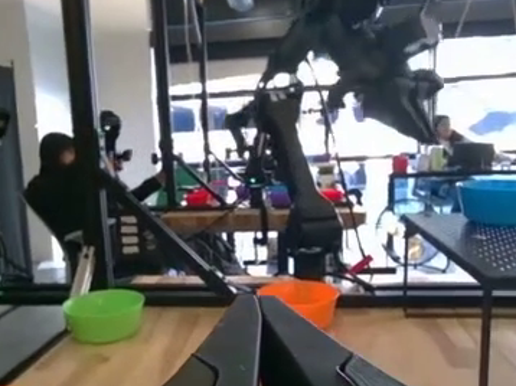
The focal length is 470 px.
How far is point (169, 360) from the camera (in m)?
0.598
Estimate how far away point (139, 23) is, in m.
3.589
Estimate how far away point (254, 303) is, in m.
0.102
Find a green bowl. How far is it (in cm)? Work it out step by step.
Pixel: (101, 313)
Opposite edges: (65, 316), (140, 316)
Size in the image = 140 - 65 = 75 px
True size ≈ 10.6 cm
Distance from the camera = focal length · true size / size in the image = 470 · 10.6 / 75 = 66.4 cm
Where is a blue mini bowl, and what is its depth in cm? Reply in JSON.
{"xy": [502, 200], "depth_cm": 56.4}
